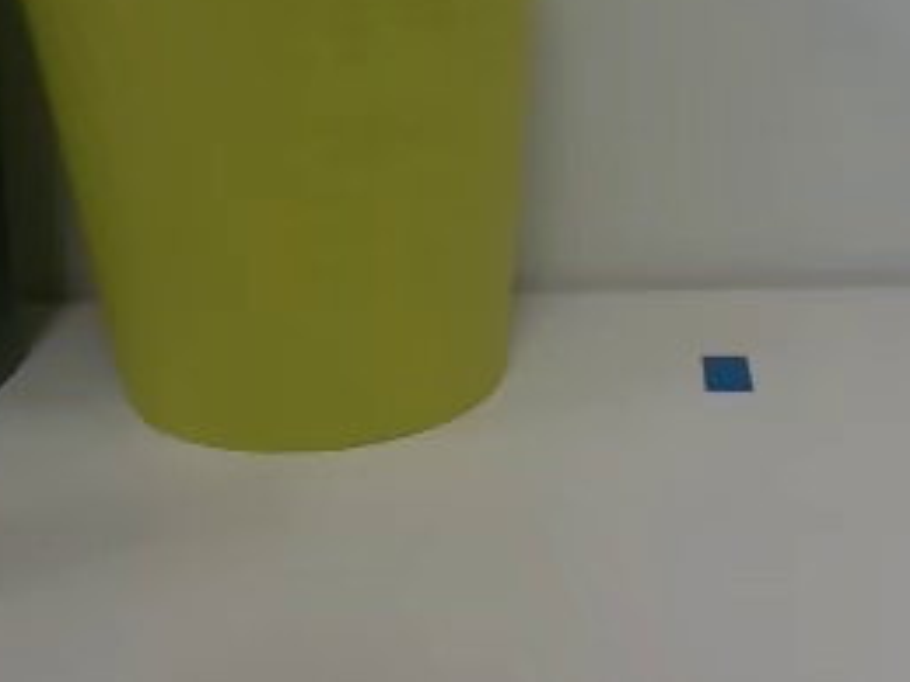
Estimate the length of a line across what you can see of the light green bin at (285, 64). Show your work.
Physical span ≈ 16.7 cm
Edges: (56, 117), (526, 74)
Span in the image = √((526 - 56)² + (117 - 74)²) = 472 px
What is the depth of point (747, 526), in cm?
45.1
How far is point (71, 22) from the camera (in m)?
0.447
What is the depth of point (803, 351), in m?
0.581
